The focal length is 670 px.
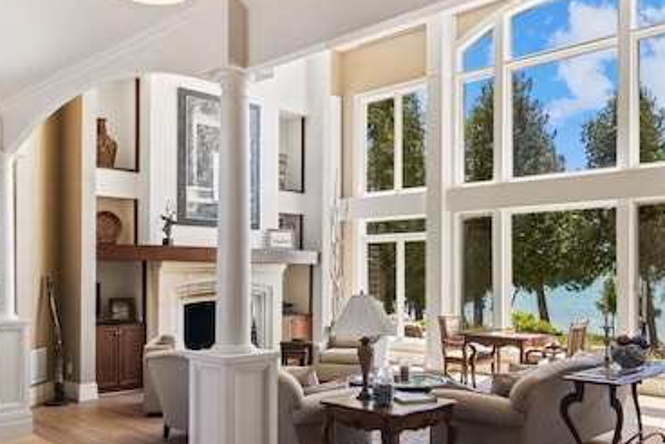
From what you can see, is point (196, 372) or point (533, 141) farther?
point (533, 141)

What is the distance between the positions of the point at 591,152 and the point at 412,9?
633cm

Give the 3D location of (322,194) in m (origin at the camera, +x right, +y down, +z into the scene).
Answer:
(-0.15, -0.43, 10.67)

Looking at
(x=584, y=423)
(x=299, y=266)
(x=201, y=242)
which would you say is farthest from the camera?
(x=299, y=266)

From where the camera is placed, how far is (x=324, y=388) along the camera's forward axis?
4.94m

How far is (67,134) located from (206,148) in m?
1.86

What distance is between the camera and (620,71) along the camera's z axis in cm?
800

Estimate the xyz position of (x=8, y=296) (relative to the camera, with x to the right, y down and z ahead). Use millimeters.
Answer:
(-2705, 638, 5708)

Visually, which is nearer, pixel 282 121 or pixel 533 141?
pixel 533 141

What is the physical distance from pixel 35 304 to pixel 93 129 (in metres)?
1.96

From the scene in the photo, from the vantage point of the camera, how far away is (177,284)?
27.3 feet

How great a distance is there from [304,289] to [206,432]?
694cm

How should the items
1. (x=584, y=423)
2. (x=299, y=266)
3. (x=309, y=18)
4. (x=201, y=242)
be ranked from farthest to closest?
1. (x=299, y=266)
2. (x=201, y=242)
3. (x=584, y=423)
4. (x=309, y=18)

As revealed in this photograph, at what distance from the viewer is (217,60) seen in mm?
3441

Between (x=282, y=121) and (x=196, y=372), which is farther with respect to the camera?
(x=282, y=121)

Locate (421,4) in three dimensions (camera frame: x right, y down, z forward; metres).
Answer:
(0.35, -0.83, 2.63)

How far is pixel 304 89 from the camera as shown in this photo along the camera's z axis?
35.4 feet

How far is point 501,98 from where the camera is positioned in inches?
366

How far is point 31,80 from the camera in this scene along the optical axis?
191 inches

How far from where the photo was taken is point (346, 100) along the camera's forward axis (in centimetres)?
1168

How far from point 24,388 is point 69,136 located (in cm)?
297

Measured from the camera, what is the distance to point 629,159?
7811mm

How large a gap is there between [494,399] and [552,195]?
185 inches
